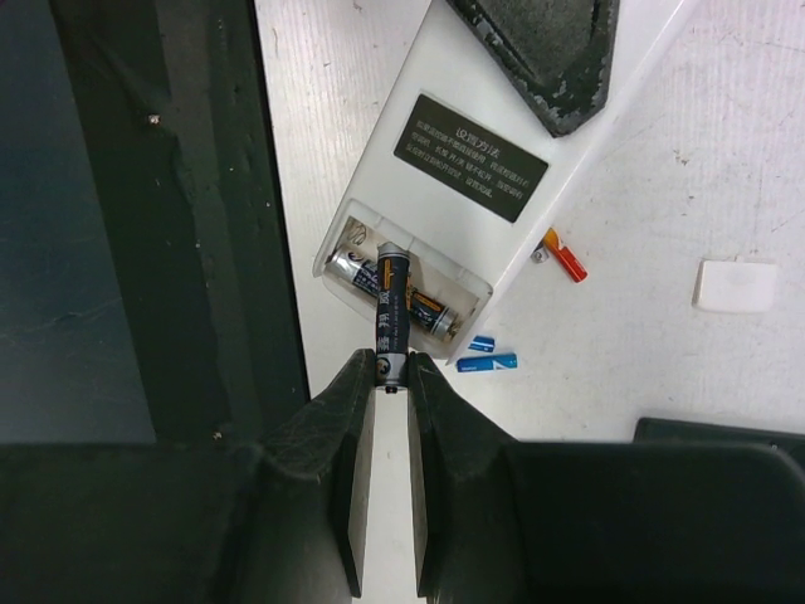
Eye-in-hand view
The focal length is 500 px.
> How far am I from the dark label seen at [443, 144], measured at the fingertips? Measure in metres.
about 0.06 m
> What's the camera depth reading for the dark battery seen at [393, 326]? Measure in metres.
about 0.14 m
